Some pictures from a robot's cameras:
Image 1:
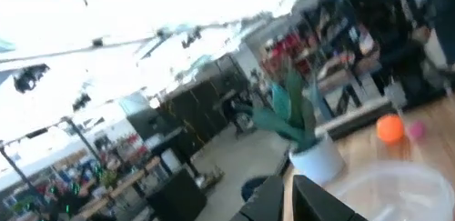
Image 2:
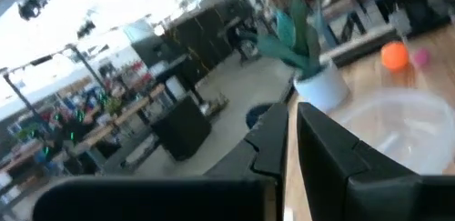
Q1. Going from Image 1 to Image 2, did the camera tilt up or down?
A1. down

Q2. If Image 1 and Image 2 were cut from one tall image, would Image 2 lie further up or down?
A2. down

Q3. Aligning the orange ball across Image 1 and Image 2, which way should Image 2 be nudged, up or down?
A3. down

